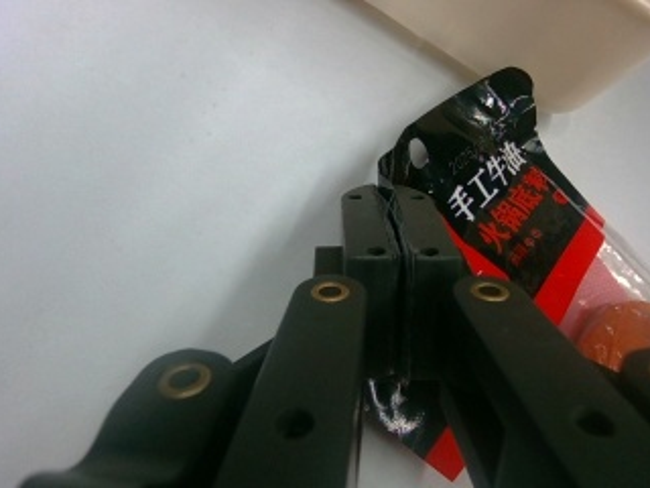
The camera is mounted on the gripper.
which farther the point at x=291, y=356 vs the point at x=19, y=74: The point at x=19, y=74.
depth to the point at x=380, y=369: 8 centimeters.
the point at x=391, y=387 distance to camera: 8 centimeters.
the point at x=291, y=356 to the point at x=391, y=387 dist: 3 centimeters.
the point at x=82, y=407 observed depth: 9 centimeters.
